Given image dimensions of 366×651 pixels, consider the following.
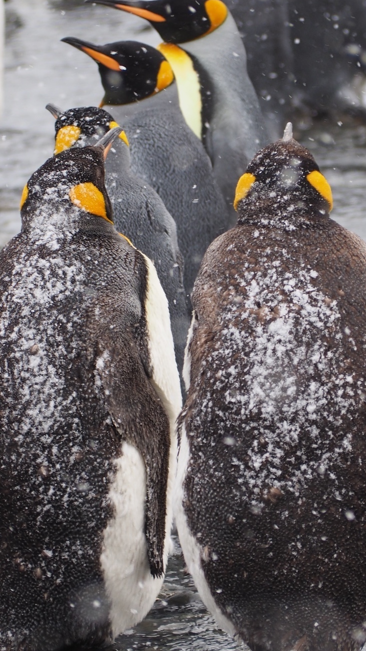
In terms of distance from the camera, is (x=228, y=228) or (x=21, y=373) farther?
(x=228, y=228)

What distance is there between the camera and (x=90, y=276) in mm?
5517

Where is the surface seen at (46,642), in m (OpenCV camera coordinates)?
(-0.27, 0.64, 5.53)

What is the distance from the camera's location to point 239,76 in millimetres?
9403

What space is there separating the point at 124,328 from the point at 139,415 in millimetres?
178

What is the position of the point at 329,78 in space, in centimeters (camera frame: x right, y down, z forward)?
(82, -137, 1532)

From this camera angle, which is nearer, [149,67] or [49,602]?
[49,602]

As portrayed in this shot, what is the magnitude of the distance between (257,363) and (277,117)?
369 inches

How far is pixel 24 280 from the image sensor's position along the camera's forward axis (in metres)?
5.48

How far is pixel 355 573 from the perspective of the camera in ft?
16.3

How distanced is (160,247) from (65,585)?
1.54 m

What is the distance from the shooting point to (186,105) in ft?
29.9

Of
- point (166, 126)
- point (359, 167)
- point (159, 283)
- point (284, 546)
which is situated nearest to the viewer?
point (284, 546)

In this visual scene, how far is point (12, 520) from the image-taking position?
212 inches

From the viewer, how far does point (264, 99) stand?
1428cm

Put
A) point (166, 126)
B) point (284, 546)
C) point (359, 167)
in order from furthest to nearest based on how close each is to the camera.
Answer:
point (359, 167)
point (166, 126)
point (284, 546)

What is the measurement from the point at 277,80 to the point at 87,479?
9.25 meters

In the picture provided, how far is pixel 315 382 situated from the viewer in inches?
195

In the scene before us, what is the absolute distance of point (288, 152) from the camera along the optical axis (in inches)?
213

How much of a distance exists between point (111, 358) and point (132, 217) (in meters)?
1.33

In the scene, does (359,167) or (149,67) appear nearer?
(149,67)

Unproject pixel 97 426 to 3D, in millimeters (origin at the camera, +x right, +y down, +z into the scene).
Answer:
(-166, 196, 5343)

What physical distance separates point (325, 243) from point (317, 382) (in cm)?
40
